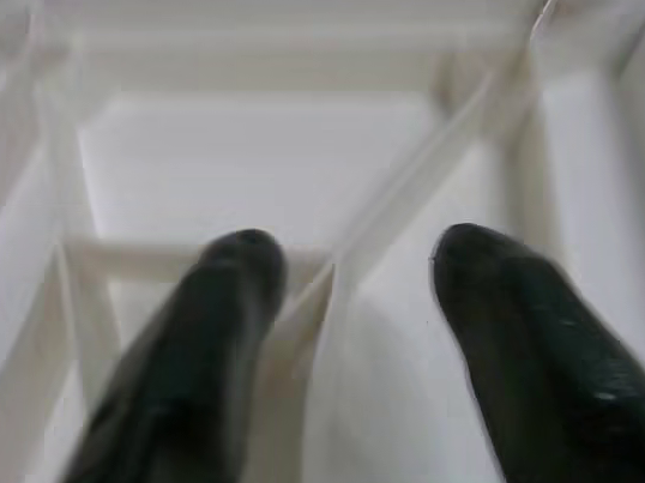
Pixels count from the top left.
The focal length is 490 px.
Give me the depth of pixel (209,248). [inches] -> 3.6 inches
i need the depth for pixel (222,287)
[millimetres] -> 75 millimetres
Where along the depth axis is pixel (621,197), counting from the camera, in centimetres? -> 14.5 centimetres
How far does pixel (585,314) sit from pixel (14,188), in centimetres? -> 19.3 centimetres
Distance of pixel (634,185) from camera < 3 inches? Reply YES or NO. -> NO
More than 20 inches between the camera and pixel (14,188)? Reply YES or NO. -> NO
